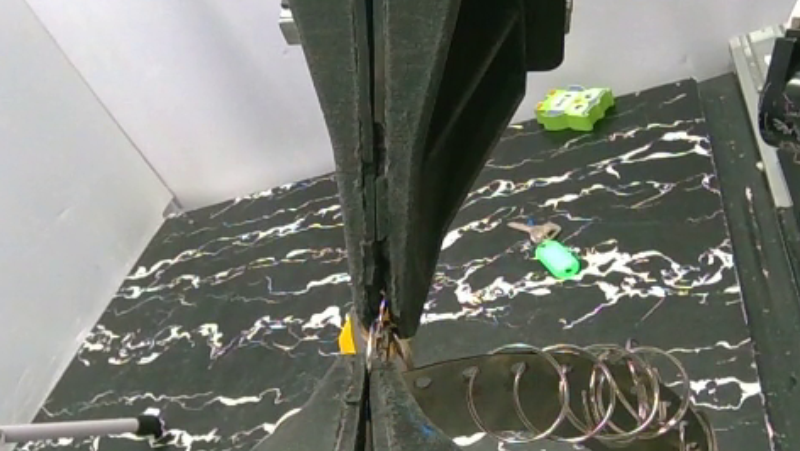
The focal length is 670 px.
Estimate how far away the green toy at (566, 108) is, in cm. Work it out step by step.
True size ≈ 7.2 cm
Endpoints: (536, 107), (605, 110)
Apparent size = √((605 - 536)² + (110 - 107)²) = 69 px
Distance = focal length · true size / apparent size = 670 · 7.2 / 69 = 69.9 cm
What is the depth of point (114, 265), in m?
0.876
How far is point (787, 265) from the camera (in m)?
0.460
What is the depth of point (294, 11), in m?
0.129
